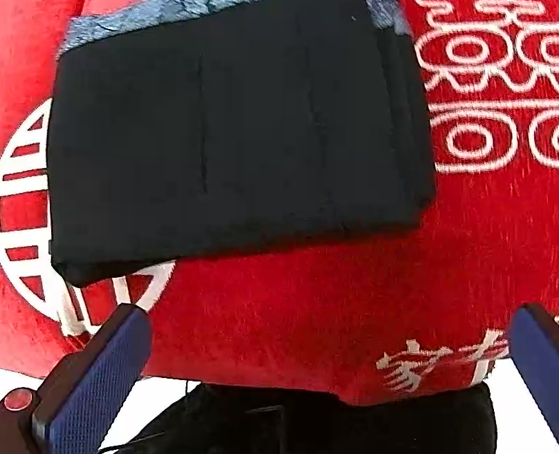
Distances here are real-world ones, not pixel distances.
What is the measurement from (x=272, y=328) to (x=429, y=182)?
16.7 centimetres

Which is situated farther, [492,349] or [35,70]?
[35,70]

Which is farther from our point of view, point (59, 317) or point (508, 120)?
point (59, 317)

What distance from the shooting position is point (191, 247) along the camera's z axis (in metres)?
0.262

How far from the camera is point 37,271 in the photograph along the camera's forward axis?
1.314ft

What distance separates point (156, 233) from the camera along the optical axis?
0.872 ft

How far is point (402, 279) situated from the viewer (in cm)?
30.0

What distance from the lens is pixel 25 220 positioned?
40.3 cm

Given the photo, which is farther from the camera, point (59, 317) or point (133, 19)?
point (59, 317)

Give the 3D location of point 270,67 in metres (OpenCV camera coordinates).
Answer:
(-0.007, -0.096, 0.245)

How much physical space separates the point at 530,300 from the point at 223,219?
9.25 inches

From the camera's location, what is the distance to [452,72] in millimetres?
284

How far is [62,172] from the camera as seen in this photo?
0.944ft

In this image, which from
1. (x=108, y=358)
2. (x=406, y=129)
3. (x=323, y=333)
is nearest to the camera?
(x=108, y=358)

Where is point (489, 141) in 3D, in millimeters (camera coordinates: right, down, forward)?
(151, -60, 277)

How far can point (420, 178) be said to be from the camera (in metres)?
0.240

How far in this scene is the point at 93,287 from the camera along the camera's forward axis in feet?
1.246

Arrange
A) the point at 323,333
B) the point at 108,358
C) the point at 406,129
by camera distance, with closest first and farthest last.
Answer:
the point at 108,358
the point at 406,129
the point at 323,333

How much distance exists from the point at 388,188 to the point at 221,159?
10.0cm

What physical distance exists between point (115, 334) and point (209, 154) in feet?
0.547

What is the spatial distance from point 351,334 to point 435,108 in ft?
0.595

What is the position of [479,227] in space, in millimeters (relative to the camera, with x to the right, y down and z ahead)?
(142, 2, 282)

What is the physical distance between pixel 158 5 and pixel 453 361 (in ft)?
1.168
